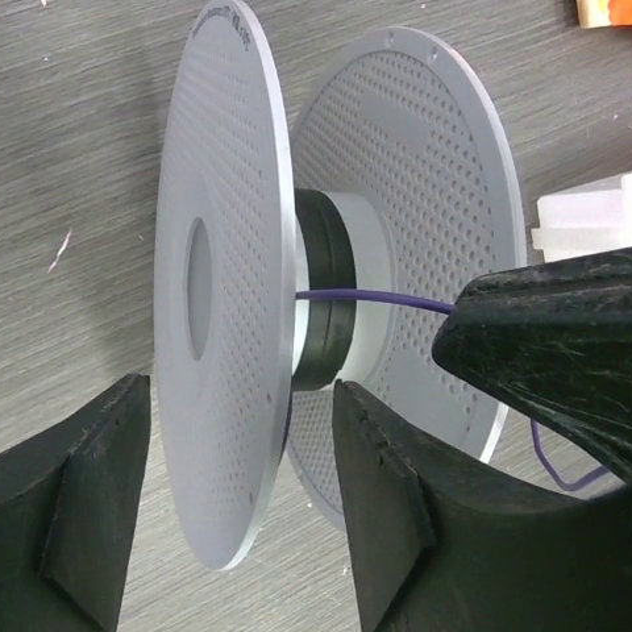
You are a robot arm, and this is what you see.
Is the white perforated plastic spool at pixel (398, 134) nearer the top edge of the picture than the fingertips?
Yes.
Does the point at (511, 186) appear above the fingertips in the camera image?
Yes.
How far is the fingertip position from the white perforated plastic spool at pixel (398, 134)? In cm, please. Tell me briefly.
10.1 centimetres from the fingertips.
